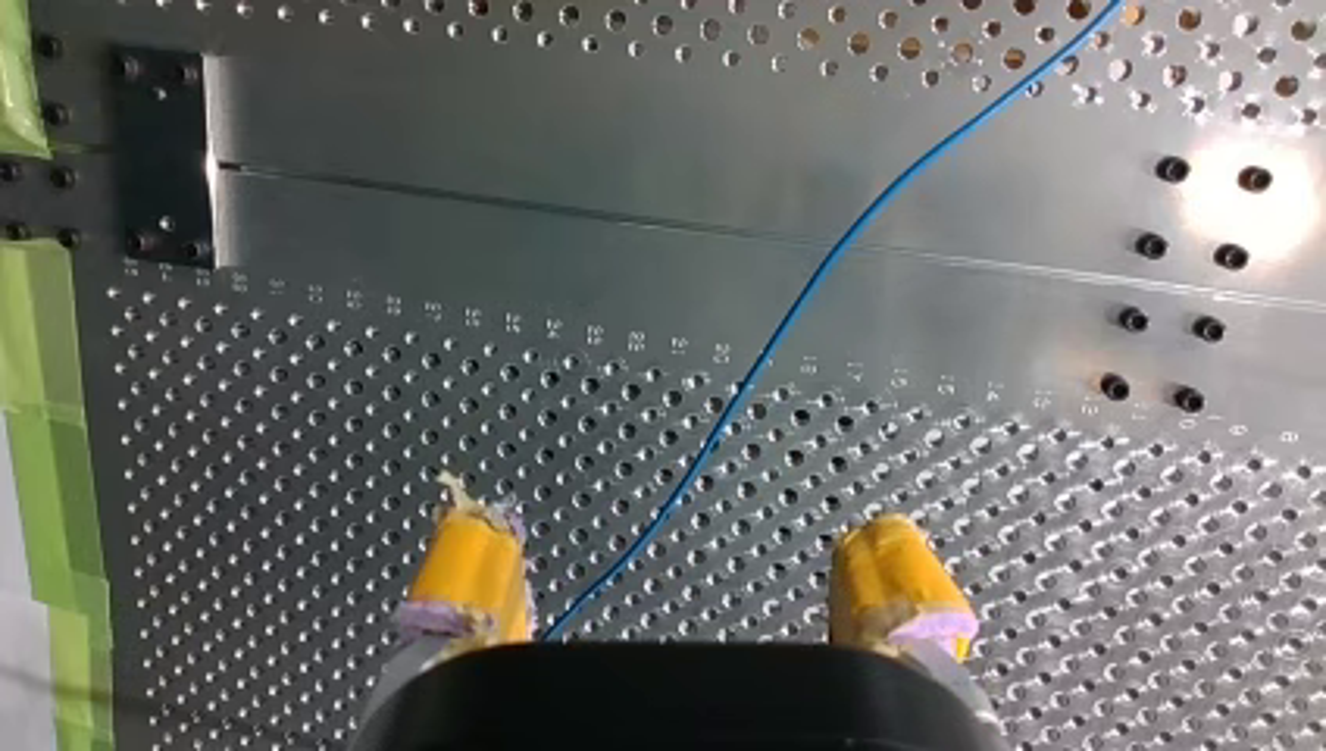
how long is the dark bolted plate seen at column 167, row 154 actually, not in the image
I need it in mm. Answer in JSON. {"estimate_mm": 97}
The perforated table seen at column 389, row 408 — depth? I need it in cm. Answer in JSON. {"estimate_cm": 46.8}
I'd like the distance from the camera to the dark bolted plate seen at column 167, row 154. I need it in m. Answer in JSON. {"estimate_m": 0.444}
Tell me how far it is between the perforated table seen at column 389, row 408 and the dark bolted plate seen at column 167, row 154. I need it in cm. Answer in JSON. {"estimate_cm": 15.5}
